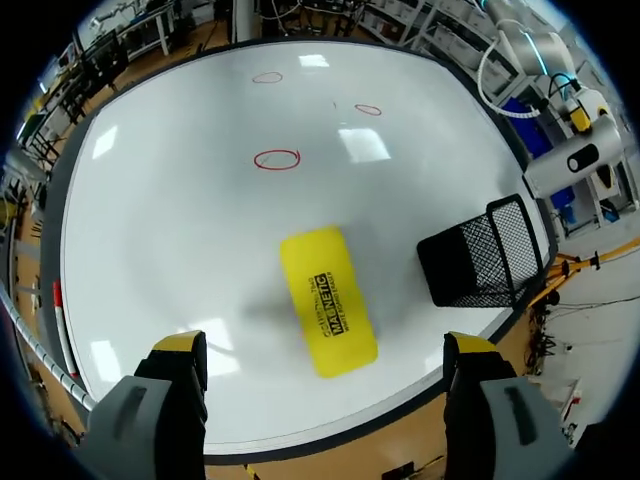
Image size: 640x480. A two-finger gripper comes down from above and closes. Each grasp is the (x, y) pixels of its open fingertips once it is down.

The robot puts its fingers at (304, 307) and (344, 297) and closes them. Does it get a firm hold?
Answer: No

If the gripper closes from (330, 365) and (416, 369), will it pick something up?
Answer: No

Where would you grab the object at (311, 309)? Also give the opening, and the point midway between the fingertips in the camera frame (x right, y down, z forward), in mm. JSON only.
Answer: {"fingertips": [[282, 315], [364, 290]], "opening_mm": 71, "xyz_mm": [0, 47, 165]}

